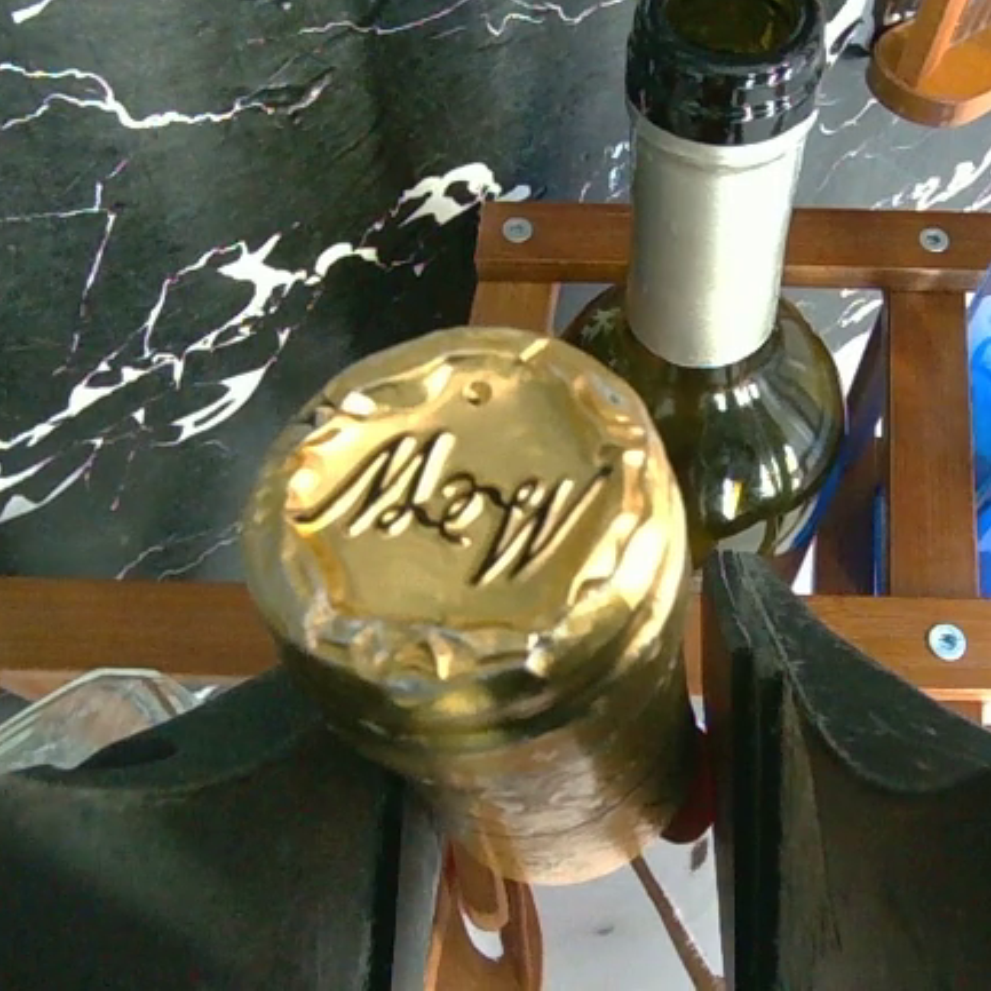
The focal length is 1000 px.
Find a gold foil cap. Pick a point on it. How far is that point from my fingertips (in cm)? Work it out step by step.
Where the fingertips would meet: pixel (592, 569), depth ~ 14.9 cm
Gold foil cap: pixel (463, 520), depth ~ 6.8 cm
Forward = object depth - fingertip depth = 6.8 - 14.9 = -8.1 cm
Right of the fingertips ~ -0.5 cm
Down from the fingertips ~ -1.3 cm
Total distance = sqrt(forward**2 + right**2 + down**2) = sqrt((-8.1)**2 + (-0.5)**2 + (-1.3)**2) = 8.2 cm
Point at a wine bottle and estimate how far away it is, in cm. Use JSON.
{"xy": [694, 328], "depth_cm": 18.0}
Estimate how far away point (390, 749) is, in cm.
7.0
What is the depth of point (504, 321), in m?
0.235
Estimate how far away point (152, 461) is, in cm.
23.5
